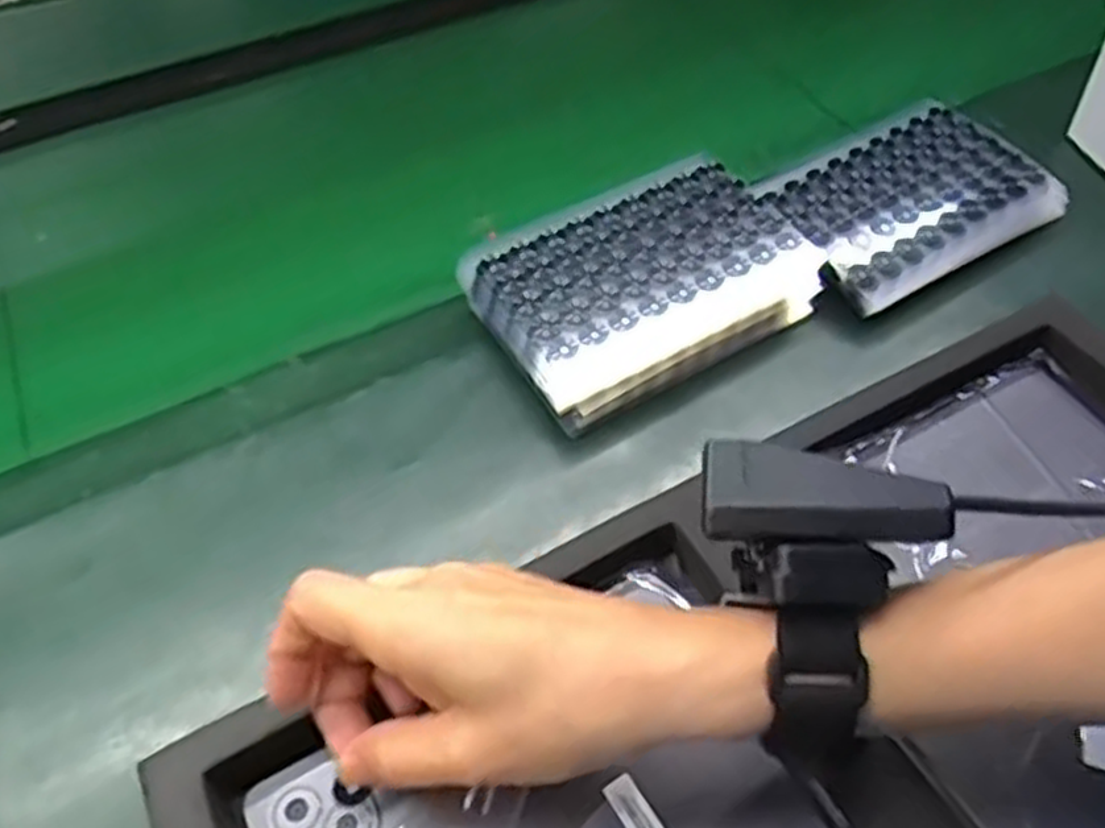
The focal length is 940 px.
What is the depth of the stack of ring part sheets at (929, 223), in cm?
52.8
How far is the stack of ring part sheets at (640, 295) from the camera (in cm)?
48.2
